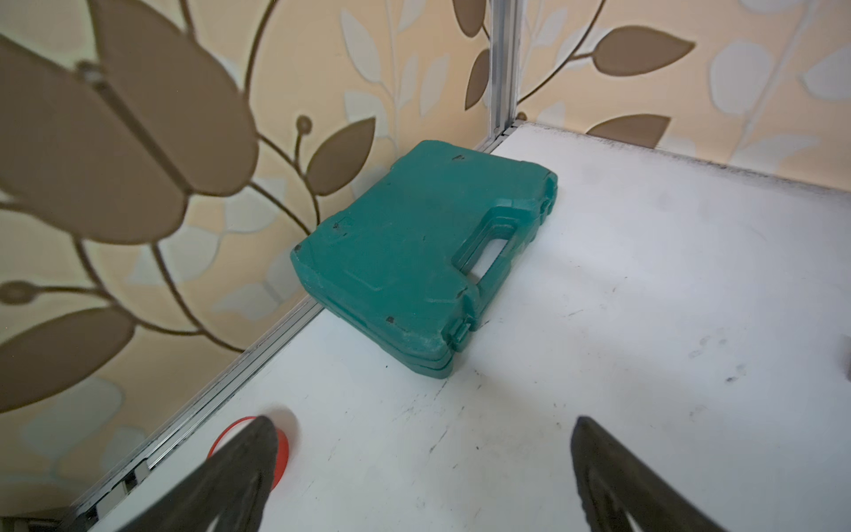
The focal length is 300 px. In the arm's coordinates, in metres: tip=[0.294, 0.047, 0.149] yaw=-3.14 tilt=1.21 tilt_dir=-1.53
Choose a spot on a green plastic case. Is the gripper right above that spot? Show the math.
Green plastic case: at (406, 248)
Going straight down, the gripper lands at: (442, 496)
Offset right in the image ≈ -0.024 m
Offset up in the image ≈ 0.165 m
Image right, in the arm's axes = (cos(yaw), sin(yaw)) = (cos(-3.14), sin(-3.14)) = (-1.000, -0.002)
Image up, in the arm's axes = (-sin(yaw), cos(yaw)) = (0.002, -1.000)
Move = offset right * image right + offset up * image up = -0.024 * (-1.000, -0.002) + 0.165 * (0.002, -1.000) = (0.024, -0.165) m
New position = tip + move = (0.294, 0.047) + (0.024, -0.165) = (0.318, -0.118) m
Length of the move = sqrt(0.024^2 + (-0.165)^2) = 0.167 m
Lined up (within 0.02 m)? 0.167 >= 0.02, so no
